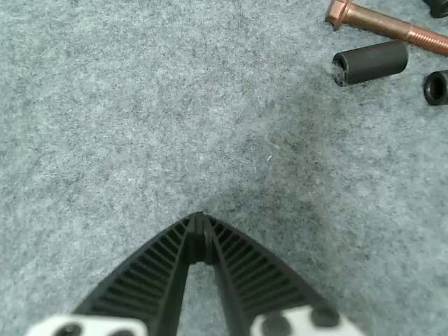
- How long is the sleeve at pixel (x=371, y=61)?
1) 7.3 cm 2) 3.4 cm
- 2
- the sleeve at pixel (x=371, y=61) how wide
- 1.7 cm
